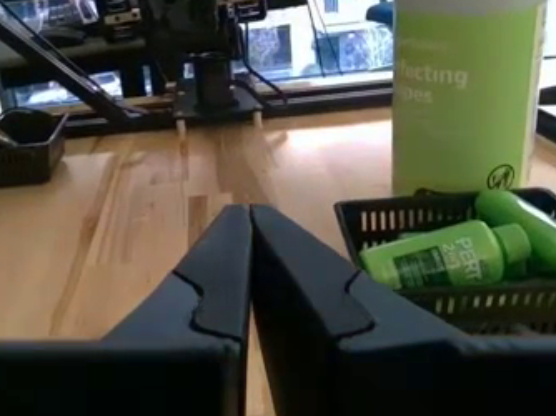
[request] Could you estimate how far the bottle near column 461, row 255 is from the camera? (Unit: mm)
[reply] 315
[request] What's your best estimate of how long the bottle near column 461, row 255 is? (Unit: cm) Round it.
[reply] 10
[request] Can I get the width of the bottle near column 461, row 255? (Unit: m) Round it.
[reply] 0.04
